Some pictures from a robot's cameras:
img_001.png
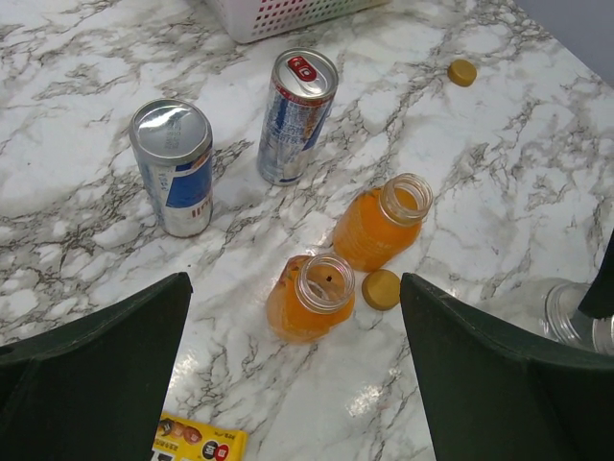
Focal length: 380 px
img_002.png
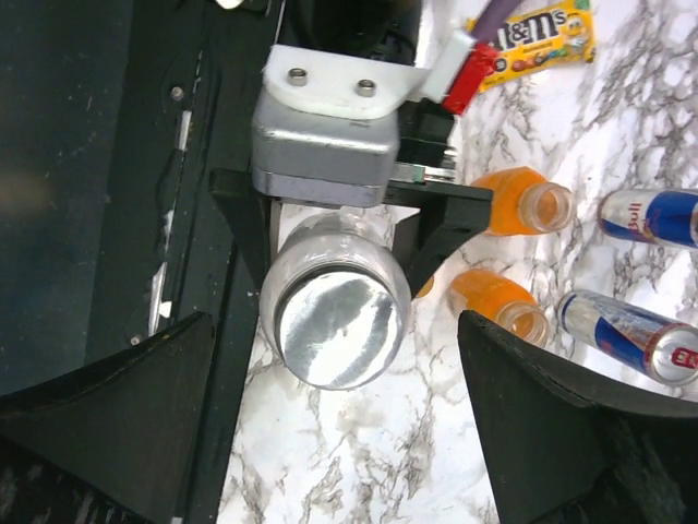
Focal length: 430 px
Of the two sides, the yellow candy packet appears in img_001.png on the left.
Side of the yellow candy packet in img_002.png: right.
